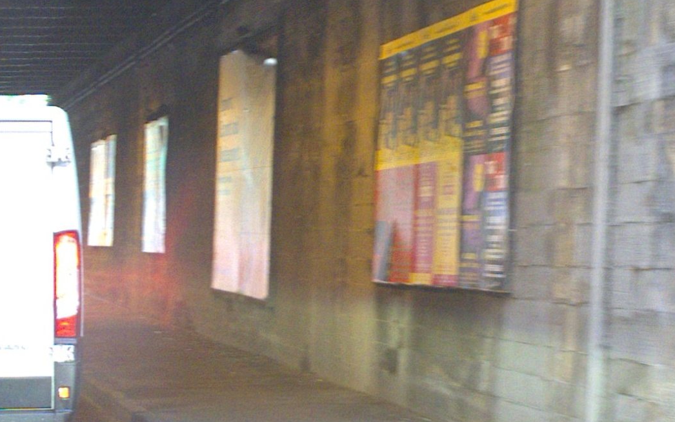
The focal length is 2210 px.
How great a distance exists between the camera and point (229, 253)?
993 inches

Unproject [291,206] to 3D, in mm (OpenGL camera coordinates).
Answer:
(-441, 39, -21057)

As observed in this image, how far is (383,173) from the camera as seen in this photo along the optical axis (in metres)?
17.4

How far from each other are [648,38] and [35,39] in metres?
25.0

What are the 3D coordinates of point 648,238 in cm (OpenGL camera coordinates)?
(159, -14, -1133)

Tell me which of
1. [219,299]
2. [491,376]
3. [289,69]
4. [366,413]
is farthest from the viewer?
[219,299]

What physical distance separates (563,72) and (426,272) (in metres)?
3.26

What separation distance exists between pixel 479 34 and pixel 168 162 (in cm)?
1700

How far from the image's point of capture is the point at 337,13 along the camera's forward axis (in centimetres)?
1947

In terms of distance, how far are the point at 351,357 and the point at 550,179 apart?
18.7ft

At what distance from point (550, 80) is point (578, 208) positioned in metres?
0.94

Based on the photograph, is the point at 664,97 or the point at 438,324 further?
the point at 438,324

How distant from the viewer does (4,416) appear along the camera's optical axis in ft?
39.3

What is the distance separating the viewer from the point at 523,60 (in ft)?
44.4

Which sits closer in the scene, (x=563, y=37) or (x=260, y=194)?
(x=563, y=37)

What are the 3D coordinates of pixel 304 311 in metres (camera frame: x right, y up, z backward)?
(-0.30, -0.92, -20.29)

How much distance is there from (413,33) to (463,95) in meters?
1.76

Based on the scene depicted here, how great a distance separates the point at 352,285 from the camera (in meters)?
18.4

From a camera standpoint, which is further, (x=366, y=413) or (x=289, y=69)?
(x=289, y=69)

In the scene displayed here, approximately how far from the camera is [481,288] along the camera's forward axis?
565 inches

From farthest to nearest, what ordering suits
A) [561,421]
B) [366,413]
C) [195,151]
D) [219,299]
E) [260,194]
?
[195,151], [219,299], [260,194], [366,413], [561,421]

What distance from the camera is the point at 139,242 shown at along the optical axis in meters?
34.5

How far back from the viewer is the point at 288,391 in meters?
18.7
